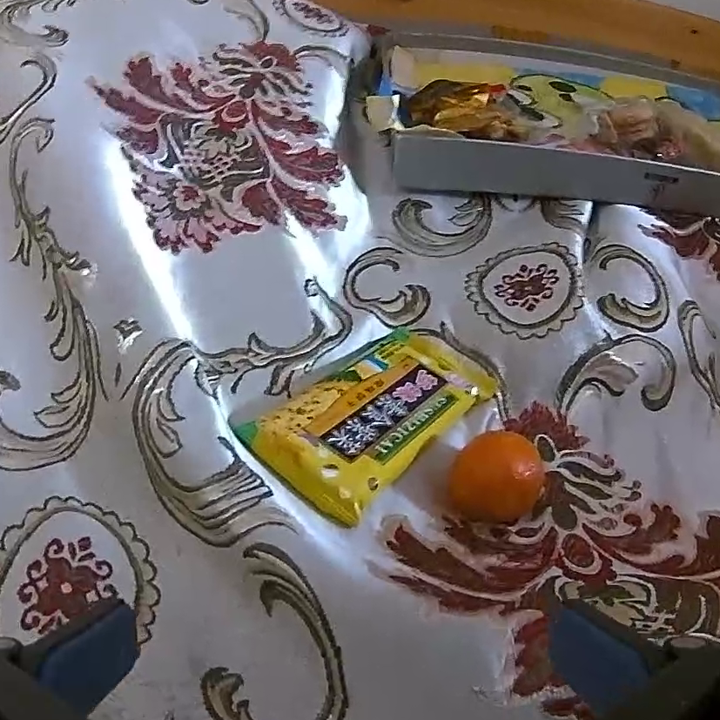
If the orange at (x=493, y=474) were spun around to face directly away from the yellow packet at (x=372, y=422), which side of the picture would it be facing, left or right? right
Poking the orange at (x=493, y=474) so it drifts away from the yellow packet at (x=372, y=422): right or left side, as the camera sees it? left
